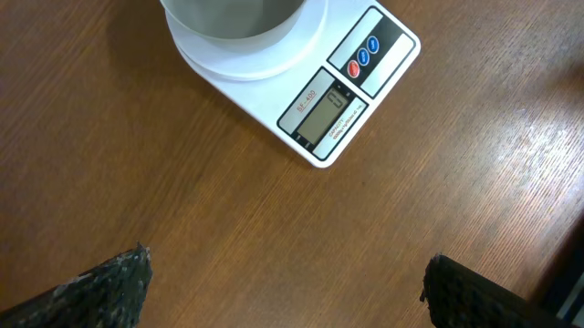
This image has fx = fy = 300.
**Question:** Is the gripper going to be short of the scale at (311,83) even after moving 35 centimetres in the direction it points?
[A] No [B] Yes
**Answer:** A

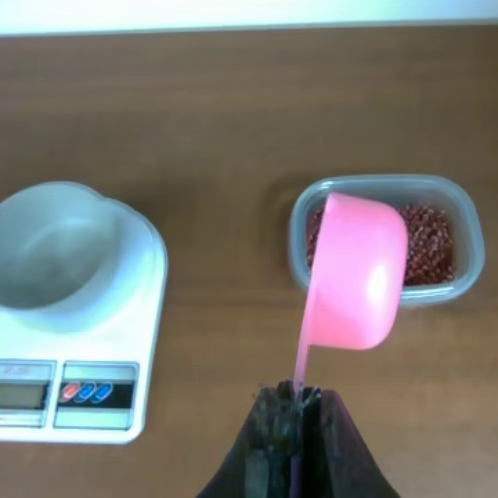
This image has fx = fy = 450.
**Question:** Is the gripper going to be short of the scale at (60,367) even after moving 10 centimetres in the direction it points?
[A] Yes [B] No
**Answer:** A

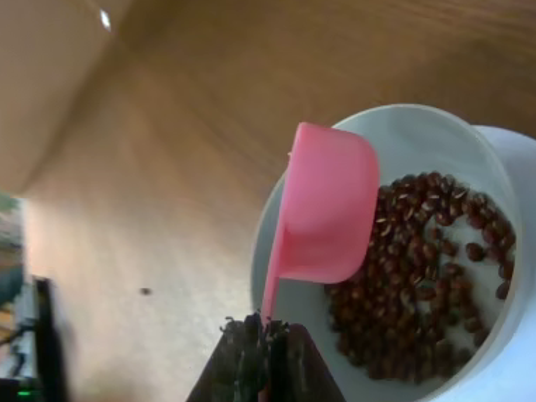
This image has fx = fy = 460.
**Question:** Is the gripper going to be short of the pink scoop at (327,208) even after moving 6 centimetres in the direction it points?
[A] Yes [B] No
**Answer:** B

